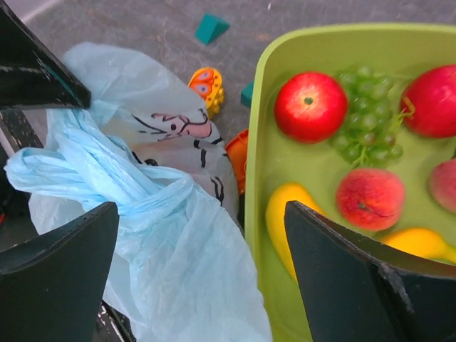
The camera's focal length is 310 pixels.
1. Splitting the image down the middle, would the left piece hold less or more of the red apple than the right piece?
less
2. Sliding the rough-skinned red fruit @ 370,199 straight sideways out of the frame, which way is the shorter trip, right or left?
right
3. If the photo is rotated 90 degrees clockwise, which ends up farther left: the red apple or the rough-skinned red fruit @ 370,199?
the rough-skinned red fruit
